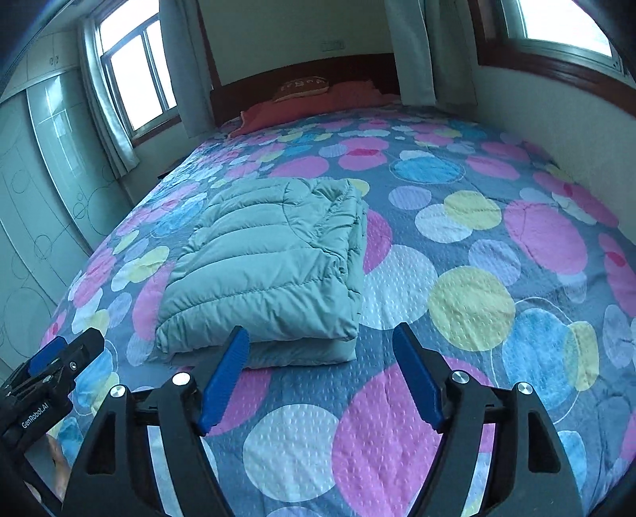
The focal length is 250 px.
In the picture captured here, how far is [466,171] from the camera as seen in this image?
420mm

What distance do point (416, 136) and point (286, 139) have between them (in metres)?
0.475

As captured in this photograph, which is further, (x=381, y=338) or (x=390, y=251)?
(x=390, y=251)

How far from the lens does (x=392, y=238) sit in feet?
1.079

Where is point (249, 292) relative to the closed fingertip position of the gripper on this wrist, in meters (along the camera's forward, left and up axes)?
(0.054, 0.058, 0.017)

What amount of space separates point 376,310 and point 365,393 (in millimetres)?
91

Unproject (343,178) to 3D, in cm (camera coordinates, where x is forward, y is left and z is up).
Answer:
(49.4, -4.4, 19.0)

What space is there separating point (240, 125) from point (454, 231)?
1.645 m

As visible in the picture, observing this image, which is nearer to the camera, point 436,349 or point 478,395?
point 478,395

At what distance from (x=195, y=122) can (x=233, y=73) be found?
0.507 meters

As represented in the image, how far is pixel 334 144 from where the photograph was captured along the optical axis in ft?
2.173

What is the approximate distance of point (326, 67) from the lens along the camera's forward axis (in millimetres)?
1331

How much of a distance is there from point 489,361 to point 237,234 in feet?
0.950

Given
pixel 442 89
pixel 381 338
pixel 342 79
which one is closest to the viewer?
pixel 381 338

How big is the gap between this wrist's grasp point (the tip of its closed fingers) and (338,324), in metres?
0.050

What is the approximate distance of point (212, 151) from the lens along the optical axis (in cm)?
108.2

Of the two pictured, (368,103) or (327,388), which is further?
(368,103)

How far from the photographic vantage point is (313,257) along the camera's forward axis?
0.664 feet

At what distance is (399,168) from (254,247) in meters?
0.389

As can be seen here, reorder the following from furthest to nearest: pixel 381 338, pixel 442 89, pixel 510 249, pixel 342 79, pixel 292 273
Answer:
pixel 342 79, pixel 442 89, pixel 510 249, pixel 381 338, pixel 292 273

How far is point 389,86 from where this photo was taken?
139.7 cm

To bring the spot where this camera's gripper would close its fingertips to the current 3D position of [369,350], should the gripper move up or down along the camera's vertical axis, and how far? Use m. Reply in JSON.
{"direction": "down", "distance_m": 0.042}

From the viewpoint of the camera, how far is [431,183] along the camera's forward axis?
405 millimetres

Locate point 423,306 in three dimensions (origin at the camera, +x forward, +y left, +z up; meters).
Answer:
(0.242, -0.107, -0.041)

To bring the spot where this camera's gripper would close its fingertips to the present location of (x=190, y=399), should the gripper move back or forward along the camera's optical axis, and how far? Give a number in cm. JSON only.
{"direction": "back", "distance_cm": 6.3}

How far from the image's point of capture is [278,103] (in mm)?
1225

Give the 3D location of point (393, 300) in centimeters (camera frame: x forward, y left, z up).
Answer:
(25.7, -7.7, -3.5)
